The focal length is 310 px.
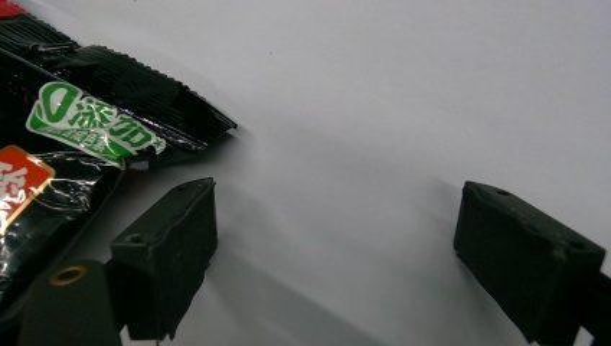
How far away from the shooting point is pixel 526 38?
0.148 meters

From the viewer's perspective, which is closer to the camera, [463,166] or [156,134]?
[156,134]

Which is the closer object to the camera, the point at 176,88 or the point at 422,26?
the point at 176,88

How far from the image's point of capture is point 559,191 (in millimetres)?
110

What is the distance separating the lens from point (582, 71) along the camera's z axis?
0.453 ft

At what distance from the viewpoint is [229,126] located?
0.367 feet

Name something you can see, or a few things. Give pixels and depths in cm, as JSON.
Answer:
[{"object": "shiny black-red packet", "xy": [64, 117], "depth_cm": 8.8}]

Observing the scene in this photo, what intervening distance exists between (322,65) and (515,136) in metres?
0.083

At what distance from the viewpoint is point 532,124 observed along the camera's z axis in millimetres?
124

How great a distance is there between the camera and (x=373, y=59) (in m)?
0.141

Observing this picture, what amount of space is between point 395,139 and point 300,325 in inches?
2.91

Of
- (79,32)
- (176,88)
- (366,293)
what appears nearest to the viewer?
(366,293)

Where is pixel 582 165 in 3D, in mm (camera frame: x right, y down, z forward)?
(103, -3, 115)

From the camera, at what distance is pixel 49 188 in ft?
0.255

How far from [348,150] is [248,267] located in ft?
0.179

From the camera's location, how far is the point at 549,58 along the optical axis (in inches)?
5.59

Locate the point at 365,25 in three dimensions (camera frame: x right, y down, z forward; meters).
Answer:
(0.029, -0.072, 0.152)

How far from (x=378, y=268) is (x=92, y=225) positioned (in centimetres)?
9.5
